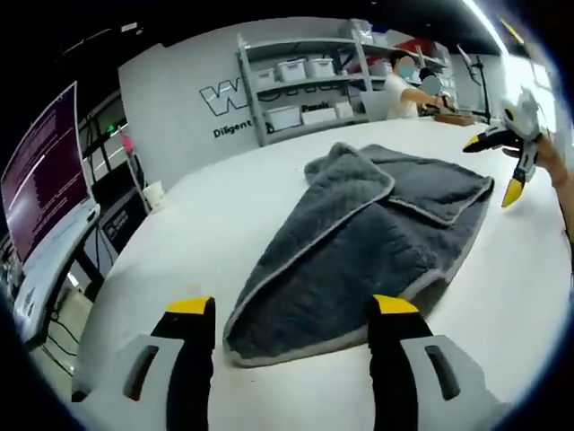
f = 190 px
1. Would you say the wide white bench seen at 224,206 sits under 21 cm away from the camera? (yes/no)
no
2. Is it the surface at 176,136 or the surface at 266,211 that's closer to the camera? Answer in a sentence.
I'd say the surface at 266,211.
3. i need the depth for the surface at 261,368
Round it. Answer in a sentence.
It's roughly 11 cm from the lens.
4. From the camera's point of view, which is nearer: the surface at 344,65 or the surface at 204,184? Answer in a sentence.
The surface at 204,184 is closer.
